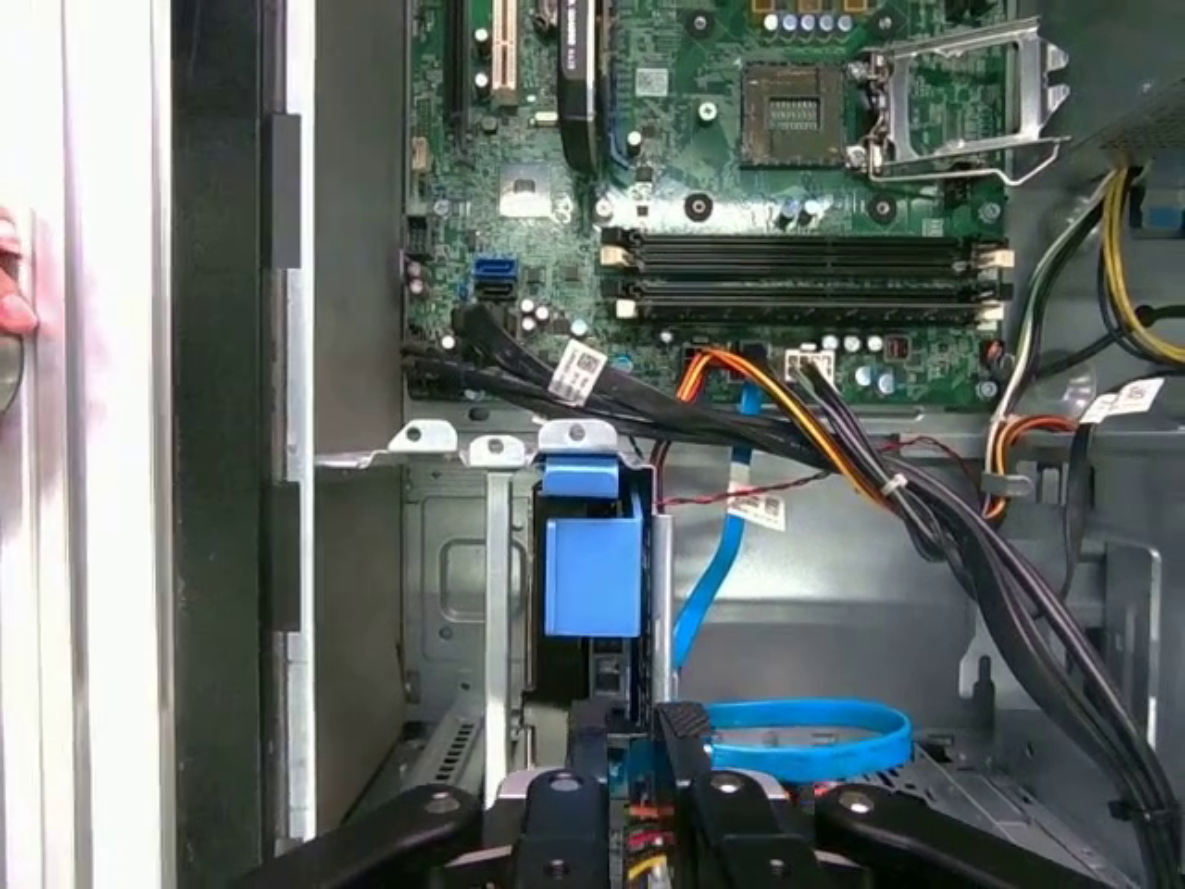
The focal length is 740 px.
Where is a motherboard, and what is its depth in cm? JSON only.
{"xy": [639, 176], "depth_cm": 30.1}
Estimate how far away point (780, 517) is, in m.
0.262
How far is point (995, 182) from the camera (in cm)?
29.7
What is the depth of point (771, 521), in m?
0.260
